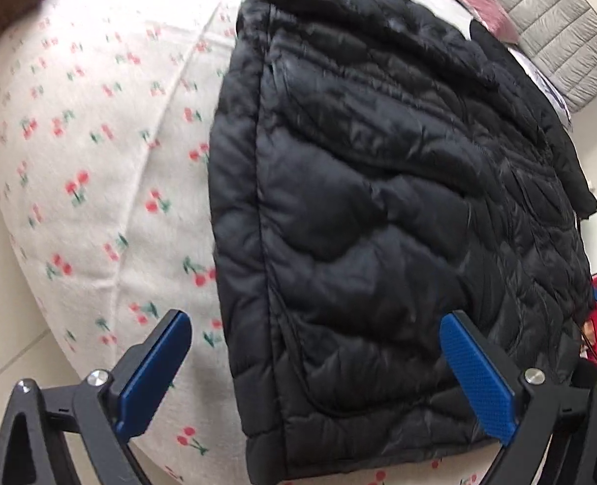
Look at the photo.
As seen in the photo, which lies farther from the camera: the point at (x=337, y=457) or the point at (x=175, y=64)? the point at (x=175, y=64)
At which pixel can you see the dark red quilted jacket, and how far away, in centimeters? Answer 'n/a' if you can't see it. n/a
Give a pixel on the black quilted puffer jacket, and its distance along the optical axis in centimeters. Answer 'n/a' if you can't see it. (x=375, y=196), 16.1 cm
